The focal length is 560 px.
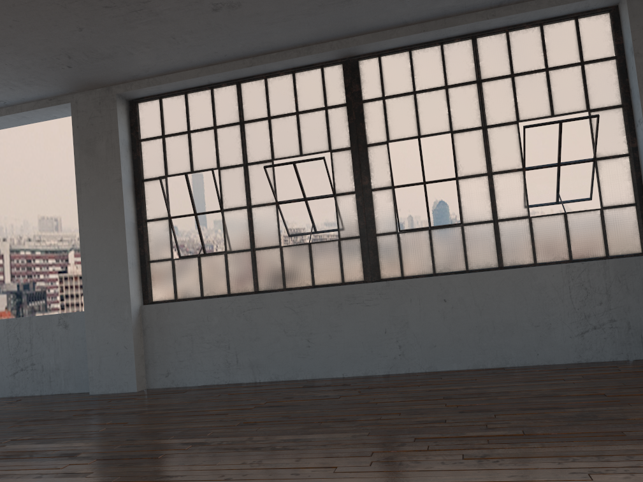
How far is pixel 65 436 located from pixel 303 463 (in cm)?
208

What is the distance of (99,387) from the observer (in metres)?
5.90

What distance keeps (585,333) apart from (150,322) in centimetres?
430

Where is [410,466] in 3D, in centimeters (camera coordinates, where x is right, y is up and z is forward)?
(40, -102, 254)

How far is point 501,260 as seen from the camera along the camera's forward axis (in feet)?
17.2

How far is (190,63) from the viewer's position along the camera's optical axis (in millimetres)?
5739

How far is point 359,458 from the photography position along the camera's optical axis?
2.74m

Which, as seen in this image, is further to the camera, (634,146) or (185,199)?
(185,199)

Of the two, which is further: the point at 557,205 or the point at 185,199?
the point at 557,205

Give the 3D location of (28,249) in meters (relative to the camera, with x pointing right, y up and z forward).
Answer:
(-5.05, -0.14, 9.75)

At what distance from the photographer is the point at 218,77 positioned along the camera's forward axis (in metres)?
5.94

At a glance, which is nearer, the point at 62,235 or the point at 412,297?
the point at 412,297

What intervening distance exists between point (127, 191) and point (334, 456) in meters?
4.22

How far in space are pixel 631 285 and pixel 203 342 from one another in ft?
13.4

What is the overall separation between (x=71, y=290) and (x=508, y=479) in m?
9.42

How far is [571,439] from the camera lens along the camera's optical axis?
2.73 m

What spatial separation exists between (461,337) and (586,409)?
1.98 m

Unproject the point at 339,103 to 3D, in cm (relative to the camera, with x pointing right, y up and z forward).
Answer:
(18, 139, 576)

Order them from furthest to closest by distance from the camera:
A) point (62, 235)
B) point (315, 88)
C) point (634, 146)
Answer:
point (62, 235) > point (315, 88) > point (634, 146)

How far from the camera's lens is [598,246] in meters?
5.09

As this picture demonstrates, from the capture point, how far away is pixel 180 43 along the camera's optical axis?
5.30m

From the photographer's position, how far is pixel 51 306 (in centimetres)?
989

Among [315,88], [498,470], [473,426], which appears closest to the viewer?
[498,470]
